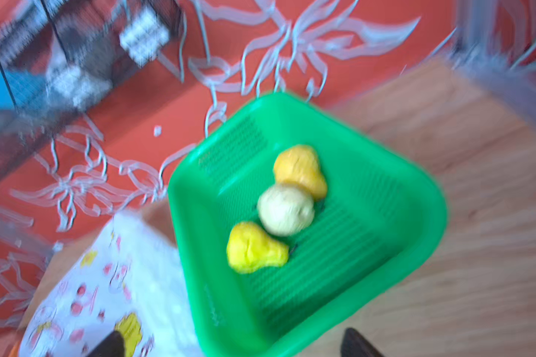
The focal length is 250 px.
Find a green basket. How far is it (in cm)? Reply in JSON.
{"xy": [374, 233], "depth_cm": 31.2}
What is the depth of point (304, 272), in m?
0.333
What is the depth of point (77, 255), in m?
0.725
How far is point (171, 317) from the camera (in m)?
0.334
